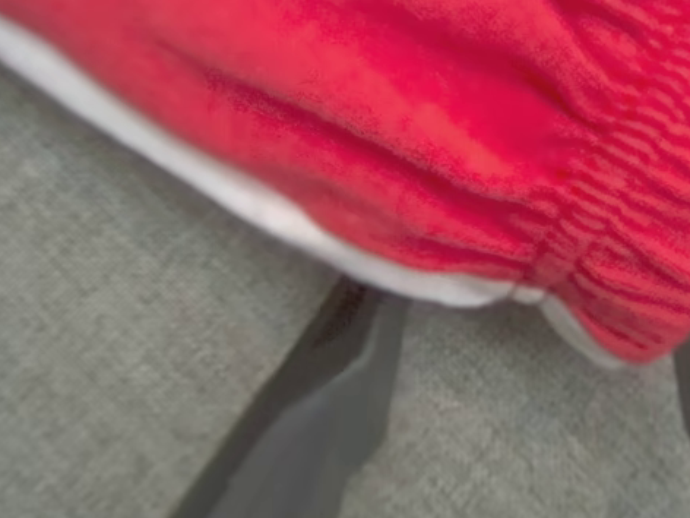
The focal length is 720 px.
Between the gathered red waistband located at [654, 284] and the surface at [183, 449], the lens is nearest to the gathered red waistband located at [654, 284].
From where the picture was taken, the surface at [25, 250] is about one hundred seven millimetres away.
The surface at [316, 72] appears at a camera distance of eighty-three millimetres.
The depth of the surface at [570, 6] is seventy-three millimetres.
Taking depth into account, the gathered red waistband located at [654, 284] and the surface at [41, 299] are seventy-nine millimetres apart.
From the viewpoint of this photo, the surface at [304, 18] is eighty-four millimetres away.
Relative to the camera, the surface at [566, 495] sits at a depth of ninety-seven millimetres.
